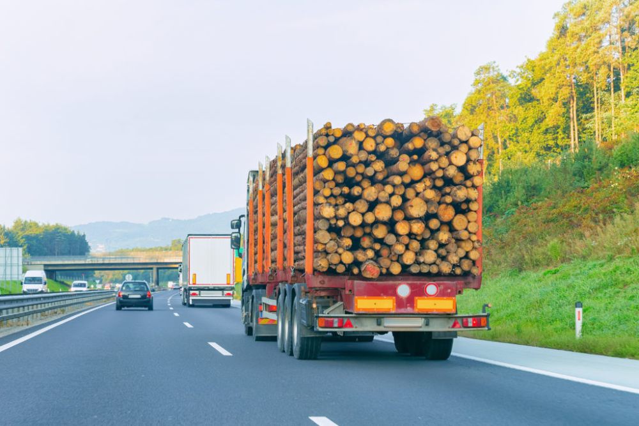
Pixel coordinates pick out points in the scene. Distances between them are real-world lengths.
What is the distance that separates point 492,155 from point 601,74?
24746 mm

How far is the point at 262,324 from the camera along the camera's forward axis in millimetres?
16250

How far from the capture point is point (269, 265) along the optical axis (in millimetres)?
14836

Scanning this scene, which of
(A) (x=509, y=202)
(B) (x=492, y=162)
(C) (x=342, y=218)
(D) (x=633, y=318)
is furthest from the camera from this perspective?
(B) (x=492, y=162)

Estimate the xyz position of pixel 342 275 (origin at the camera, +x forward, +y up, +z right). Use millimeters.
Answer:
(11336, -926, 335)

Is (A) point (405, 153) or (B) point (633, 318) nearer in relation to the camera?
(A) point (405, 153)

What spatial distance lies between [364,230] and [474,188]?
5.87 feet

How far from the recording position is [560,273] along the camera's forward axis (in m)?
21.4

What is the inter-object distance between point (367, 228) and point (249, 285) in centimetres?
773

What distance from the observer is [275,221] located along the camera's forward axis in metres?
14.6

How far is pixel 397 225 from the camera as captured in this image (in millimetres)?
11078

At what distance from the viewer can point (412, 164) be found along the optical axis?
445 inches

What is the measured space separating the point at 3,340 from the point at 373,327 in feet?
29.9

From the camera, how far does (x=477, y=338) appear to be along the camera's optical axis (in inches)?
632

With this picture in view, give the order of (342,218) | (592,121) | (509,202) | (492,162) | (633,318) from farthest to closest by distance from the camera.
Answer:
(492,162), (592,121), (509,202), (633,318), (342,218)

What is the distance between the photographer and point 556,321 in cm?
1625

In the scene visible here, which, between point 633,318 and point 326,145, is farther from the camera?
point 633,318

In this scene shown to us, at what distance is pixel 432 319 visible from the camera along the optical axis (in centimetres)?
1116

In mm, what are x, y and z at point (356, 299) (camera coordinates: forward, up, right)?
(10922, -1229, 523)

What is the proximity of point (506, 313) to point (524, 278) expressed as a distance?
16.2ft

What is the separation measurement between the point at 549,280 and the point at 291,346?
10.6 m

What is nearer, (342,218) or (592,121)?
(342,218)

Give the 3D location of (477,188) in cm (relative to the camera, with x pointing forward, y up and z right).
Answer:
(1148, 36, 236)
